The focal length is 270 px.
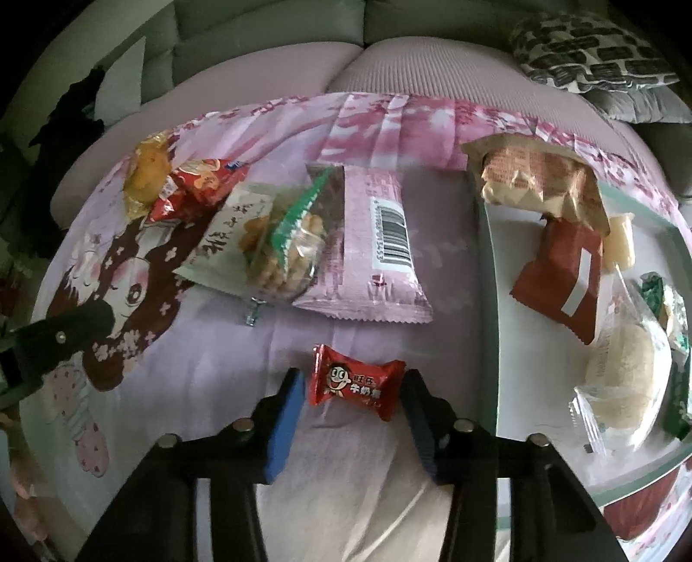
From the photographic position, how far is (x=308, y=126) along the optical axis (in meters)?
0.22

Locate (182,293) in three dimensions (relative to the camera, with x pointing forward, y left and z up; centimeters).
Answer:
(16.2, 12.0, 0.8)

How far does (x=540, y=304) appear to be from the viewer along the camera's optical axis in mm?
123

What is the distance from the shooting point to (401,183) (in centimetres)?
17.5

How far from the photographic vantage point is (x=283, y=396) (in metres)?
0.10

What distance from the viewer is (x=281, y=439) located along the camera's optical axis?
0.08 m

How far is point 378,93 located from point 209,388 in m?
0.36

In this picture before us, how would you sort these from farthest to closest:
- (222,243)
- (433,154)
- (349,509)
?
(433,154) → (222,243) → (349,509)

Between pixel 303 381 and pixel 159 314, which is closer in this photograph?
pixel 303 381

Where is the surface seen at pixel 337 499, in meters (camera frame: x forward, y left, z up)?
(0.105, 0.006, -0.095)

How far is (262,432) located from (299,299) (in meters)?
0.06

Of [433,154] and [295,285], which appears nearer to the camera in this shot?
[295,285]

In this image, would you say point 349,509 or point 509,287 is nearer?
point 349,509

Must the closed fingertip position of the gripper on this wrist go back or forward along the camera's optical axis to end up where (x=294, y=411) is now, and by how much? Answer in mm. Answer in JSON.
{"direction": "back", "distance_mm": 30}

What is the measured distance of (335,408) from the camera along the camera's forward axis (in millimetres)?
124

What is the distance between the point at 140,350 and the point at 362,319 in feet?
0.54

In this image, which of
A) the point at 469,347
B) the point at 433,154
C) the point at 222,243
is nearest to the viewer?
the point at 469,347

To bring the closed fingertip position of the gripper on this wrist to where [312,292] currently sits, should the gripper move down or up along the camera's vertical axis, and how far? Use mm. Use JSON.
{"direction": "up", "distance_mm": 42}

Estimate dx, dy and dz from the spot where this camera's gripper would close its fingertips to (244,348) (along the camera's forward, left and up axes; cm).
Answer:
(1.2, 6.2, 1.2)

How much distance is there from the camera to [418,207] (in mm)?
165

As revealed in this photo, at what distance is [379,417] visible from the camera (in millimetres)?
120

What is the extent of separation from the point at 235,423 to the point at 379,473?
7.3cm

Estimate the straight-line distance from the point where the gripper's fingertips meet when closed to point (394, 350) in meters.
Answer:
0.03

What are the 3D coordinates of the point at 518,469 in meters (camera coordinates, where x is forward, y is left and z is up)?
(0.058, -0.052, -0.051)

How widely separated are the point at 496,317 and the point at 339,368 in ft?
0.24

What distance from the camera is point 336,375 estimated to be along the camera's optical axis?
11.9 cm

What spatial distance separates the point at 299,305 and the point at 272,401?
4.9 centimetres
